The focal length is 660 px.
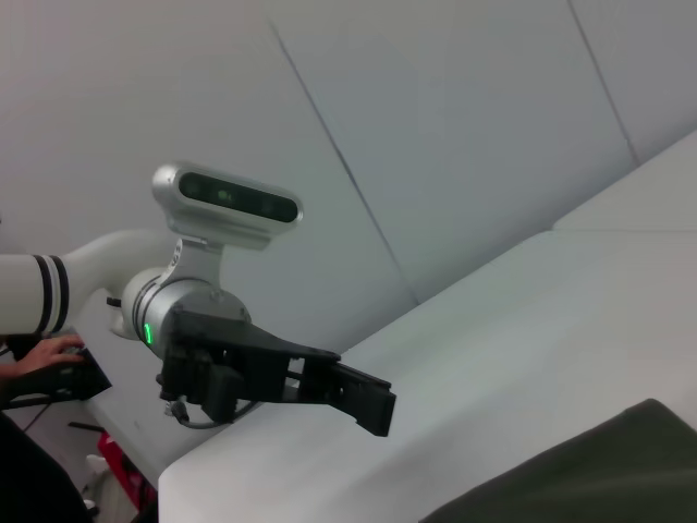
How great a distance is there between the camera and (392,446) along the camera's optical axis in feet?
1.85

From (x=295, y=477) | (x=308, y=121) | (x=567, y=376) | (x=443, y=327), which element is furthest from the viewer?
(x=308, y=121)

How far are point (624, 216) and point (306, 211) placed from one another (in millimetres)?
399

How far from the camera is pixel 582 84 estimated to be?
3.131 feet

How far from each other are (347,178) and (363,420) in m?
0.55

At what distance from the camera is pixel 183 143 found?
83.5 cm

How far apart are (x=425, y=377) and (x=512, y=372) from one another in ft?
0.35

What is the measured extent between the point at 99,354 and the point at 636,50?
84.9 centimetres

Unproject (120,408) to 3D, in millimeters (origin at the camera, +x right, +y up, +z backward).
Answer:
(-293, -180, -833)

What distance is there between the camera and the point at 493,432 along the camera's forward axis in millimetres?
504

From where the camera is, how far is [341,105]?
0.88m

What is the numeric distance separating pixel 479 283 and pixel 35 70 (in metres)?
0.59

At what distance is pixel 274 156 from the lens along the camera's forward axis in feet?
2.84

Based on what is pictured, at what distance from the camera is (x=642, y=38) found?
966 mm

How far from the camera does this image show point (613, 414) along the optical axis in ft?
1.48

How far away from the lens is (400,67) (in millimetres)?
891

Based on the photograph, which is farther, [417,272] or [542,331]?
[417,272]

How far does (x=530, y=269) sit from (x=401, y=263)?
20.3 centimetres

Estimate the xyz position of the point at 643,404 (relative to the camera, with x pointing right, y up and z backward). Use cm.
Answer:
(18.6, -9.1, -43.1)

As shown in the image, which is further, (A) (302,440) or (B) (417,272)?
(B) (417,272)

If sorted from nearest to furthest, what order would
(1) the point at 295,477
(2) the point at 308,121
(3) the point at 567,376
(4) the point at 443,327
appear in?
(3) the point at 567,376
(1) the point at 295,477
(4) the point at 443,327
(2) the point at 308,121

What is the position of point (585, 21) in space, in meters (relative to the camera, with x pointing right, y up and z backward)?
(0.326, 0.344, -0.943)

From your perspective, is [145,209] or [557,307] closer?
[557,307]
